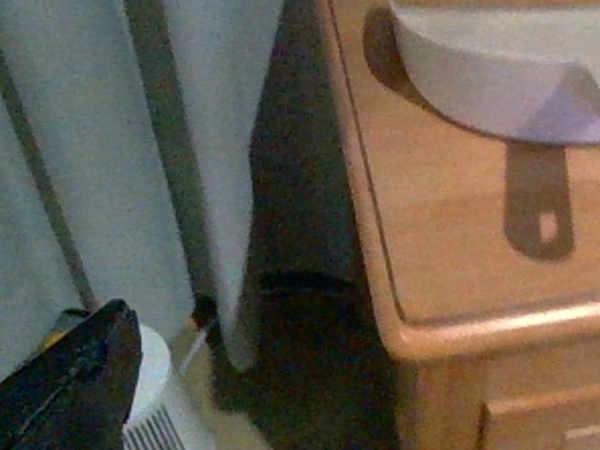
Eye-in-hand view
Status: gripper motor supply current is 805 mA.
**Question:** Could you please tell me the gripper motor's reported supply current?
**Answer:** The reported supply current is 805 mA.

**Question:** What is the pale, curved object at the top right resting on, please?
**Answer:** A wooden cabinet top

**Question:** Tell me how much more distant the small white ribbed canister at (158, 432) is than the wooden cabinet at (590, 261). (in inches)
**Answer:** around 13 inches

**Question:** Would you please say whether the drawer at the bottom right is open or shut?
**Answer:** The drawer appears to be shut.

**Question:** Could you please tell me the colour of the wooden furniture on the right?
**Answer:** Light orange-brown

